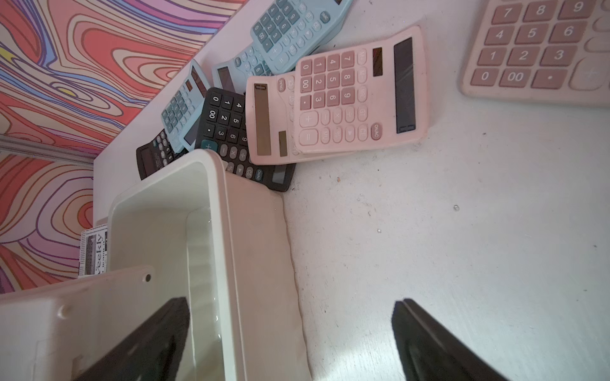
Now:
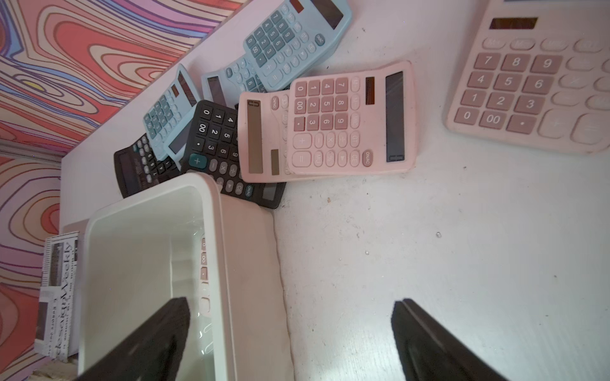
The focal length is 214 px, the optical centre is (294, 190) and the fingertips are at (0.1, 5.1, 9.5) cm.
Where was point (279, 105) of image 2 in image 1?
[285, 87]
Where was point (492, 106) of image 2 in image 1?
[514, 63]
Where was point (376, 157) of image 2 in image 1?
[385, 129]
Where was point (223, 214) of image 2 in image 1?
[228, 189]
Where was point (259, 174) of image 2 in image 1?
[267, 156]
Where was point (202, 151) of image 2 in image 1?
[213, 137]
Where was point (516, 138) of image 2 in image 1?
[543, 95]
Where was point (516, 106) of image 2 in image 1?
[542, 59]
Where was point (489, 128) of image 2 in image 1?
[510, 87]
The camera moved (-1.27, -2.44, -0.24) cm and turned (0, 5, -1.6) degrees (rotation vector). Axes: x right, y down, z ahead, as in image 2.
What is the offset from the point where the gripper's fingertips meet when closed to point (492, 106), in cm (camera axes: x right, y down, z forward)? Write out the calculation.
In image 1: (514, 63)
Lens distortion: small
With the camera's turn undone = (514, 63) rotated by (0, -5, 1.6) degrees = (482, 79)
Parallax in y = 79 - 106 = -27 px
Pixels from centre = 79 - 190 = -111 px
Depth = (focal length * move down - pixels from centre * move ahead) / parallax = (214 * (-2.44) - (-111) * (-0.24)) / (-27) = (-522.16 - 26.64) / (-27) = -548.8 / (-27) = 20.3 cm
Right of the camera ~ 18.9 cm
Down from the camera ~ -7.4 cm
From the fingertips = (right, down, depth) - fingertips = (18.9, -7.4, 20.3) - (0.1, 5.1, 9.5) = (18.8, -12.5, 10.8) cm
Would closing now pinch that exact spot? no
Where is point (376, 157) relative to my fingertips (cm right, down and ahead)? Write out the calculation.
In image 1: (385, 129)
Lens distortion: small, but non-square pixels can throw off triangulation
Depth ~ 24.6 cm
Right of the camera ~ 9.4 cm
Down from the camera ~ -3.5 cm
From the fingertips = (right, down, depth) - fingertips = (9.4, -3.5, 24.6) - (0.1, 5.1, 9.5) = (9.3, -8.6, 15.1) cm
Would closing now pinch that exact spot? no
